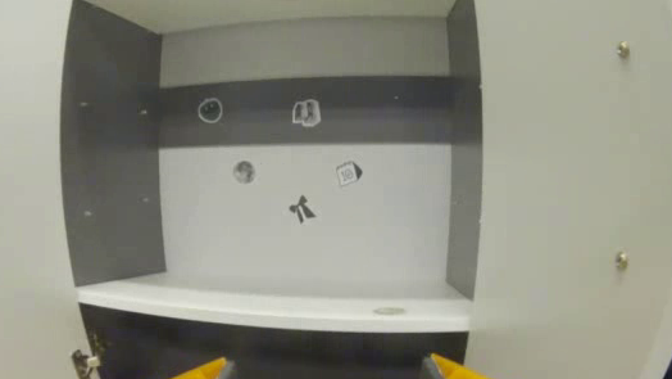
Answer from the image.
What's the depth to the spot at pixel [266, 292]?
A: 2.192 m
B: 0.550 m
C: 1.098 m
B
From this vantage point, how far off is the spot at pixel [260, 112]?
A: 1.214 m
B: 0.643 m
B
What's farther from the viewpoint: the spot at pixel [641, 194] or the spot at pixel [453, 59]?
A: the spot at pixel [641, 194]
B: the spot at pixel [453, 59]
B
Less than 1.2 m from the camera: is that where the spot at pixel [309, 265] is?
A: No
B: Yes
B
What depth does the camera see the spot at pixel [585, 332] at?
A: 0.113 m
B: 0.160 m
B
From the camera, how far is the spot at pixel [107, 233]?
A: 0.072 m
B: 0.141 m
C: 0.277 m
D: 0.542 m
D
